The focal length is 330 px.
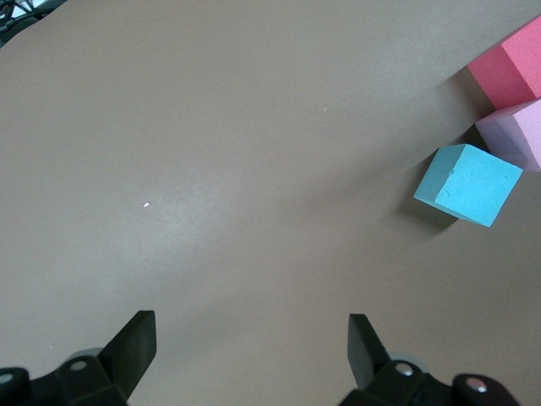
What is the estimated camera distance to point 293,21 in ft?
1.165

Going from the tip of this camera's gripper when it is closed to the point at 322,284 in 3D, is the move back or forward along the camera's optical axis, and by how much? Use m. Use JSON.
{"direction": "forward", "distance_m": 0.225}

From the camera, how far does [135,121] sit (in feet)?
1.248

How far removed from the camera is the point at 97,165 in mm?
390

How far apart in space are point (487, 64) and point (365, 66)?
11.7 cm

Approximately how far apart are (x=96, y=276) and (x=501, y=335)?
19.50 inches

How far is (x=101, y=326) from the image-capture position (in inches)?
16.41

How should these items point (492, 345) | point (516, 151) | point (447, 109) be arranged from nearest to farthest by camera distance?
point (516, 151) < point (447, 109) < point (492, 345)

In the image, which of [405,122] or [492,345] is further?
[492,345]

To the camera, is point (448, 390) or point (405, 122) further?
point (405, 122)

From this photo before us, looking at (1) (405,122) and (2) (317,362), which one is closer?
(1) (405,122)

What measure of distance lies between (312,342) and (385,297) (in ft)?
0.340

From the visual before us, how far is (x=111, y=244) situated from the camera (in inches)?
15.82

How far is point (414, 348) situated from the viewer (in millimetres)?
391

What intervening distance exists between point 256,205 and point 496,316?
0.310m

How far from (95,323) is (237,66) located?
363 millimetres

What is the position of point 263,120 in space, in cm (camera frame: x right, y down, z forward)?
(-1.1, -9.7, 37.1)

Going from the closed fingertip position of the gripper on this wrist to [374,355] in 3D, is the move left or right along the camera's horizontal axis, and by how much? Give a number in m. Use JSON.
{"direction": "right", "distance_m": 0.046}

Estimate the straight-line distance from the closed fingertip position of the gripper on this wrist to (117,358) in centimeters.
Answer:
6.7

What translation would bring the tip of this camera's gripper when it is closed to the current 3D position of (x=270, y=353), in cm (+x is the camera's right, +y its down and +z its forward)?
(0.8, 12.0, 24.1)

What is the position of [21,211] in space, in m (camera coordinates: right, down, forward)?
(-0.313, 0.007, 0.404)

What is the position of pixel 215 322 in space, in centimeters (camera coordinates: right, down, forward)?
(-7.1, 14.4, 40.6)

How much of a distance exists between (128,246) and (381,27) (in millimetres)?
385

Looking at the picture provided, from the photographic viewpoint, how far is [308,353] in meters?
0.402

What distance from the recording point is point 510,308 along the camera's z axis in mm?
378

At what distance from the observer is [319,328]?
0.397m

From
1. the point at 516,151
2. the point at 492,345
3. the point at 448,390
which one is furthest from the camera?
the point at 492,345
